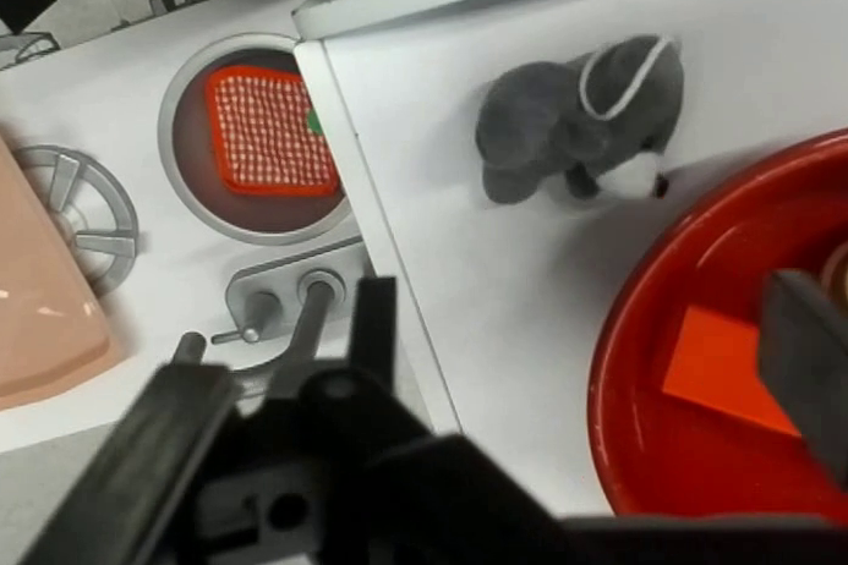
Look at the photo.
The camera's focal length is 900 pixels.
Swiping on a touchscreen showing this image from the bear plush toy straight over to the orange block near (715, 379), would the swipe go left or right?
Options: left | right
right
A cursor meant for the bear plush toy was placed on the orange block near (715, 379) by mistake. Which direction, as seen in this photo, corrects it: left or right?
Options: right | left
left
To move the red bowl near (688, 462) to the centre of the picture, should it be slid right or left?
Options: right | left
left
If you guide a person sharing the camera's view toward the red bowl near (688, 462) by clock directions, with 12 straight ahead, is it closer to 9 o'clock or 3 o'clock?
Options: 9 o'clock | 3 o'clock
3 o'clock
